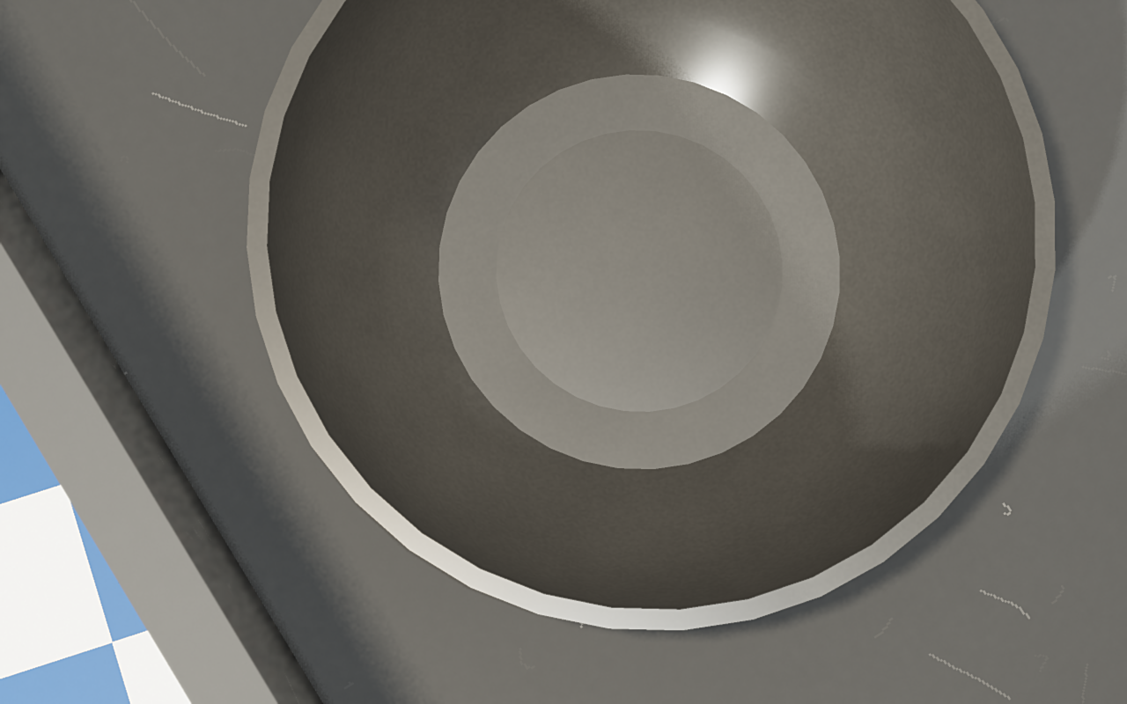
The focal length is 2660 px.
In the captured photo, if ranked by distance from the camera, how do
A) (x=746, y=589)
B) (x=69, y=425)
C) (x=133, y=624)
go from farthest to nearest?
1. (x=133, y=624)
2. (x=746, y=589)
3. (x=69, y=425)

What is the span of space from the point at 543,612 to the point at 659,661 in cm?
4.5

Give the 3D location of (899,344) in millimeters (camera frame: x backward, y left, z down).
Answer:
(-423, -54, -1)

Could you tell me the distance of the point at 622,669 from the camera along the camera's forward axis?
0.43 meters

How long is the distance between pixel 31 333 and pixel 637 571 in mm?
125

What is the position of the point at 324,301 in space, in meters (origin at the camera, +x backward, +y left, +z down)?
(-0.413, 0.037, -0.008)

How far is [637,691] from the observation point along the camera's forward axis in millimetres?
425

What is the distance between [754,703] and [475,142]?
0.10m

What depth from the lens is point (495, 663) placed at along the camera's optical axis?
1.396 feet

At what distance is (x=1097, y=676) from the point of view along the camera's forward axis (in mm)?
428

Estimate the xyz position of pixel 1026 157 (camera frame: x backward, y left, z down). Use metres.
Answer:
(-0.400, -0.070, -0.029)

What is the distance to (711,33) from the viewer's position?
0.43m

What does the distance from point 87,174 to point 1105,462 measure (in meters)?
0.17

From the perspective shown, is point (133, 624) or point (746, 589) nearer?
point (746, 589)

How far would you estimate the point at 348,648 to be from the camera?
0.42 metres

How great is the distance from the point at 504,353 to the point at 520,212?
0.077 ft

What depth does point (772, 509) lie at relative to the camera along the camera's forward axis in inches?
16.41

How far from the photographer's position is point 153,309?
433mm

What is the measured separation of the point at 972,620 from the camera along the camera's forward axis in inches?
16.88

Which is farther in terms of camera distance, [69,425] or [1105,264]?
[1105,264]

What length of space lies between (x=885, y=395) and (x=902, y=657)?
0.04 metres

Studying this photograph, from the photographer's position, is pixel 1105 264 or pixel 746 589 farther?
pixel 1105 264

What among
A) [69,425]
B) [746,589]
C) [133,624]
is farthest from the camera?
[133,624]
